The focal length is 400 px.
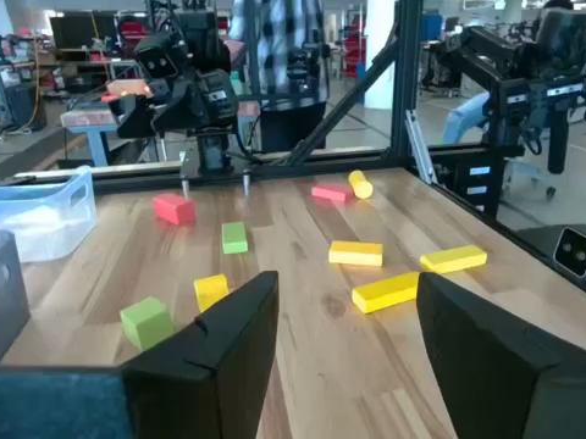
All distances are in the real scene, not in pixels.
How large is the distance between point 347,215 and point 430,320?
0.495 meters

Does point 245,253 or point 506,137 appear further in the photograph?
point 506,137

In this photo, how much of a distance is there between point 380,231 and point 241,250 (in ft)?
0.618

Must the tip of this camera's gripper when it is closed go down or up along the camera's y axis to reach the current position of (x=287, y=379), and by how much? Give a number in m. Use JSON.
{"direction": "down", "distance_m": 0.105}

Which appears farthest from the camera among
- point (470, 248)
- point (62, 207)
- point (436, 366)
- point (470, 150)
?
point (470, 150)

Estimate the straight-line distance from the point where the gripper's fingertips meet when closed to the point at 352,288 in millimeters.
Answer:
313

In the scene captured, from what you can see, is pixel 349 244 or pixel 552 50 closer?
pixel 349 244

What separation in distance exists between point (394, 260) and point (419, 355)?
155mm

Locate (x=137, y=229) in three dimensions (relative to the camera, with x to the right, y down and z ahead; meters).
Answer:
(-0.220, 0.015, 0.576)

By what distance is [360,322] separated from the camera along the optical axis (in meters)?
0.363

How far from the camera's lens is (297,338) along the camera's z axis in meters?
0.350

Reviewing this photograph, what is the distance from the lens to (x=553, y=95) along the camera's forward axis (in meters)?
0.709

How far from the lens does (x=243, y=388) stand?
7.0 centimetres

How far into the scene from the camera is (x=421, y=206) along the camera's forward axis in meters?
0.603

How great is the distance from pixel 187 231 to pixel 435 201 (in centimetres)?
38.0

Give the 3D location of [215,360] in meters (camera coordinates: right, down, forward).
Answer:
(-0.012, 0.021, 0.061)

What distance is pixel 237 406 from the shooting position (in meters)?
0.067

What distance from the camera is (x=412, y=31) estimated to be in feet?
2.260

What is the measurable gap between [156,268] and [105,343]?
0.126 m

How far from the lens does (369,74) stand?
71.7 centimetres

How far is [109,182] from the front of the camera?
0.723 meters

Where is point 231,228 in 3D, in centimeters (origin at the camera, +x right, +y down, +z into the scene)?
(-8.1, 1.2, 53.5)

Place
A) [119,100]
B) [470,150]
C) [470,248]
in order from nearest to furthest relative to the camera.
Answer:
[470,248], [119,100], [470,150]

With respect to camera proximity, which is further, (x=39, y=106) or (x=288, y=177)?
(x=39, y=106)

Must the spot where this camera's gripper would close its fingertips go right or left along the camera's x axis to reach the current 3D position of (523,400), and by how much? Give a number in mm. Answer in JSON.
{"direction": "right", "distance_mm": 20}

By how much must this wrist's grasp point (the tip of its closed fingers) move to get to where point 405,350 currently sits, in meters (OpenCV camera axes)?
(0.078, 0.091, 0.218)

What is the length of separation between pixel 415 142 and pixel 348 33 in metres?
3.845
